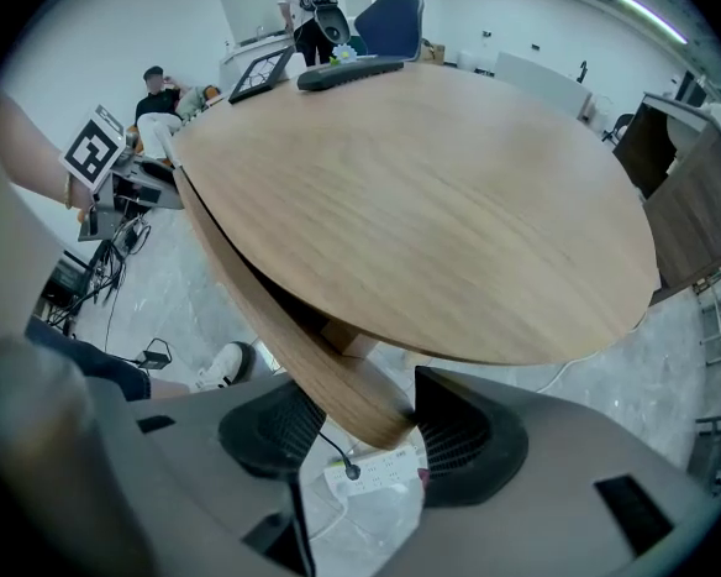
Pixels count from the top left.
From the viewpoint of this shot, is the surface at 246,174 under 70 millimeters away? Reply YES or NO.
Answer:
NO.
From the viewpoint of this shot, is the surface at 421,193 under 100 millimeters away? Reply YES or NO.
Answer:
YES.
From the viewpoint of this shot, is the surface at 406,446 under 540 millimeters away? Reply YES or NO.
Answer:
YES.
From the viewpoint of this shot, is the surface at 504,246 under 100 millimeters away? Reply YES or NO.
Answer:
YES.
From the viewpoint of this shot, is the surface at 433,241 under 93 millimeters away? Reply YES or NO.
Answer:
YES.
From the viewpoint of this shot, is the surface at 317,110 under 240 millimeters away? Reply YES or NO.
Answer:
YES.
